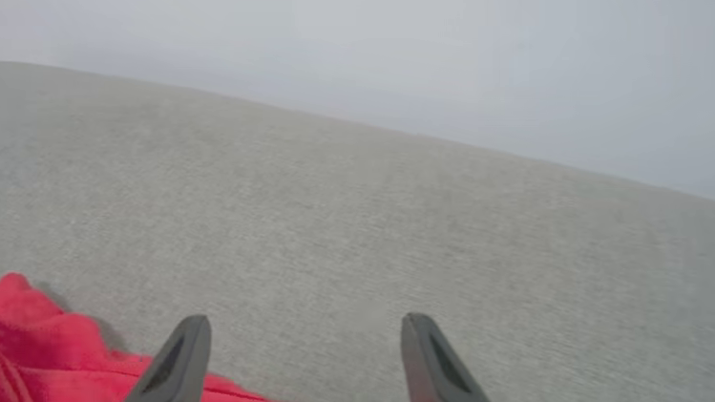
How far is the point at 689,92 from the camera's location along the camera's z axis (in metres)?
0.492

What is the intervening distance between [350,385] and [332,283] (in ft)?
0.209

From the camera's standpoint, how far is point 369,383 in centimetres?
23.0

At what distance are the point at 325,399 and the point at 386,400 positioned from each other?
2.9cm

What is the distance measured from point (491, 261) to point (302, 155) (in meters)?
0.164

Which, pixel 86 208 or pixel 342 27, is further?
pixel 342 27

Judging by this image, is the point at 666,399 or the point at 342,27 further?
the point at 342,27

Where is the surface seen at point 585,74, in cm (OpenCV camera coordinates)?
(22.2, -12.3, 50.5)

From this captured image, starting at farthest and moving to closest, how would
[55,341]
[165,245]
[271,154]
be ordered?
[271,154], [165,245], [55,341]

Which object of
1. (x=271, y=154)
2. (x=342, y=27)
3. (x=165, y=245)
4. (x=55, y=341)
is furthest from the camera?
(x=342, y=27)

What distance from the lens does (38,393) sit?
184 mm

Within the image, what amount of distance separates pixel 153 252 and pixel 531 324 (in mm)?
228

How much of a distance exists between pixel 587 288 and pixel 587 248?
0.033 metres

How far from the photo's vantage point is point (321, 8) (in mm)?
528

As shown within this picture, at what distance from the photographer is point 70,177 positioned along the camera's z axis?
348 mm

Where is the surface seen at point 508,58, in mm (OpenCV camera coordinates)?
(151, -143, 514)

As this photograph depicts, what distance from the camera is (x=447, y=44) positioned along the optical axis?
519mm

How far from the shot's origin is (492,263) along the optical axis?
29.1 centimetres

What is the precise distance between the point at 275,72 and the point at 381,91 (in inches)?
5.28

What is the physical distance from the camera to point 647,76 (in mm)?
493

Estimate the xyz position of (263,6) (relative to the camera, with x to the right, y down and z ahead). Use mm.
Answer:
(-106, -220, 543)

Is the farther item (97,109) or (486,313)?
(97,109)

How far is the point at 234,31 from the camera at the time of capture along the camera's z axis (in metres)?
0.570
